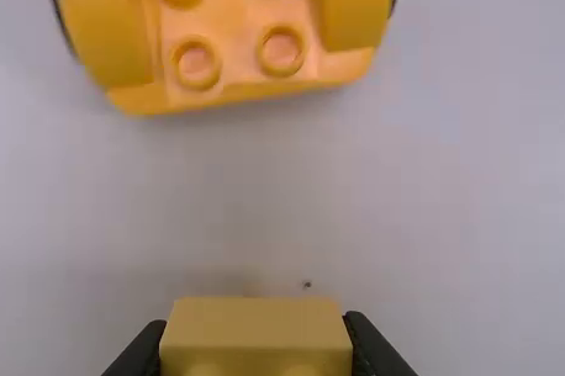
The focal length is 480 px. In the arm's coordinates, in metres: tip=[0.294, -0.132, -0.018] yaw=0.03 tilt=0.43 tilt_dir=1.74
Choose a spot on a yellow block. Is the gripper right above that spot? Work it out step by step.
Yellow block: at (255, 339)
Going straight down, the gripper lands at: (256, 343)
Offset right in the image ≈ 0.001 m
Offset up in the image ≈ 0.006 m
Image right, in the arm's axes = (cos(yaw), sin(yaw)) = (cos(0.03), sin(0.03)) = (1.000, 0.030)
Image up, in the arm's axes = (-sin(yaw), cos(yaw)) = (-0.030, 1.000)
Move = offset right × image right + offset up × image up = 0.001 × (1.000, 0.030) + 0.006 × (-0.030, 1.000) = (0.001, 0.006) m
Goal = tip + move = (0.294, -0.132) + (0.001, 0.006) = (0.295, -0.126) m
Distance to move = √(0.001² + 0.006²) = 0.006 m
Lined up (within 0.02 m)? 0.006 < 0.02, so yes
